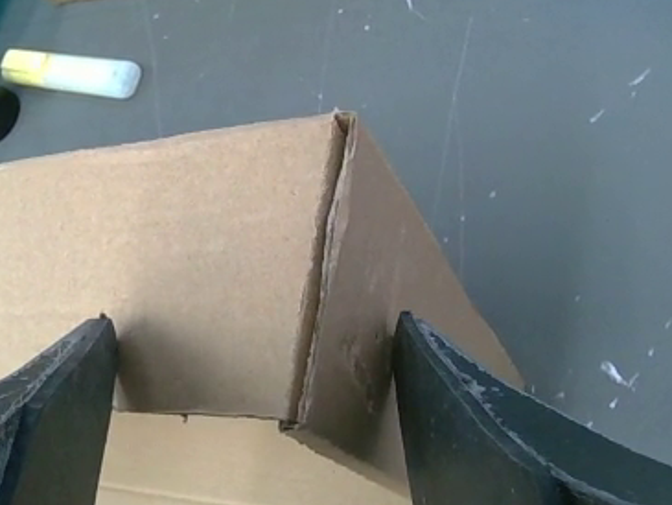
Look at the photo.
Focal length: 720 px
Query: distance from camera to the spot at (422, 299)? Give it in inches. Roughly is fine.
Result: 7 in
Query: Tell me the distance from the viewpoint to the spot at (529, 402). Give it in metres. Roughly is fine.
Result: 0.10 m
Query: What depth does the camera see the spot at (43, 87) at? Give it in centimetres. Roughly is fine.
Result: 45 cm
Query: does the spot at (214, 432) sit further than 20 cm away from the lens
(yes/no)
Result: Yes
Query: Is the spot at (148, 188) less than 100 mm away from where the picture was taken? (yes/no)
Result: No
